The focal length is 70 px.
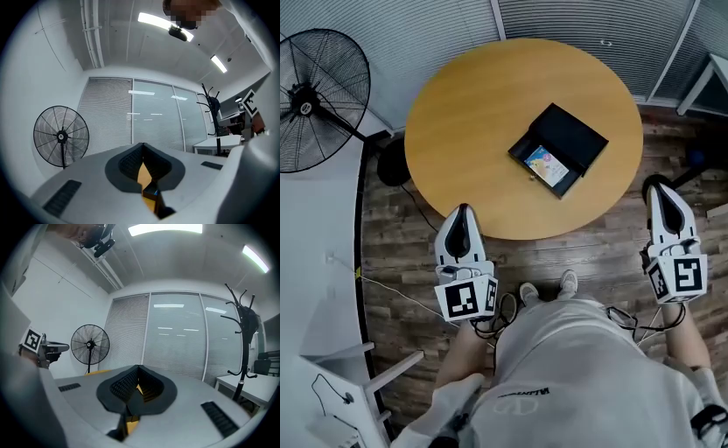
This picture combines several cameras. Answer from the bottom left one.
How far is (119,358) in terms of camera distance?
4.109ft

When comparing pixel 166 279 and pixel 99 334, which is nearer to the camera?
pixel 99 334

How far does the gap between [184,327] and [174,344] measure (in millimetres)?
357

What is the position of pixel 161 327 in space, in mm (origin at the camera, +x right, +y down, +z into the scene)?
(371, -106, 1119)

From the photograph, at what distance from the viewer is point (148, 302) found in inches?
51.80

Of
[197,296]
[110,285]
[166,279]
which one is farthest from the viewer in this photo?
[110,285]

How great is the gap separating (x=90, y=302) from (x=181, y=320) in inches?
80.63

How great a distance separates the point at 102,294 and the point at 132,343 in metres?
1.682

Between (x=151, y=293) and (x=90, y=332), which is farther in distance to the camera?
(x=151, y=293)

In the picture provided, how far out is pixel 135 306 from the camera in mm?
1398

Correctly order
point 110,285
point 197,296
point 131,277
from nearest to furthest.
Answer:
point 197,296
point 131,277
point 110,285

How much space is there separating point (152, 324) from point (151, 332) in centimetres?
14.8

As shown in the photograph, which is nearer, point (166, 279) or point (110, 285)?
point (166, 279)

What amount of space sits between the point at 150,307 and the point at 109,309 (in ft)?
3.689

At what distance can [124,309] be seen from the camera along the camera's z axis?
4.864 feet

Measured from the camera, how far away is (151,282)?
4.608ft

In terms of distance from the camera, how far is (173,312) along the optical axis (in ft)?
3.603

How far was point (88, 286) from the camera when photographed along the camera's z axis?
1181 mm

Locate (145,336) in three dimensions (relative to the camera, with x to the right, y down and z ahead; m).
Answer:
(0.107, 0.047, 1.168)

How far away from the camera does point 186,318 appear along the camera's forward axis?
1003 millimetres

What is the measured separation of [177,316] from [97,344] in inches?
62.59

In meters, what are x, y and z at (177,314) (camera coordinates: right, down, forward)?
(0.681, -0.353, 1.069)

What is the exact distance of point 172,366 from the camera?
3.042ft
